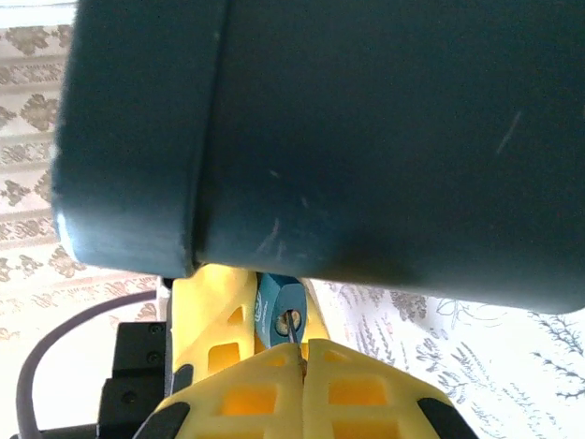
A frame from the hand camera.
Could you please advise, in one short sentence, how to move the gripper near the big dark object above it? Move slowly and keep the fingers from scraping its surface.
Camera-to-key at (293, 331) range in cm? 10.8 cm
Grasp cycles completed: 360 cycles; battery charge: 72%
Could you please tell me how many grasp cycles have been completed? 360 cycles
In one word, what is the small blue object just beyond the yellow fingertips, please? Padlock
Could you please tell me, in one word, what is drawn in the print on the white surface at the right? Plants
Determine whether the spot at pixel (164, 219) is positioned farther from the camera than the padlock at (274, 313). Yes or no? No
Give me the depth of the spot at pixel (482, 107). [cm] 5.2 cm
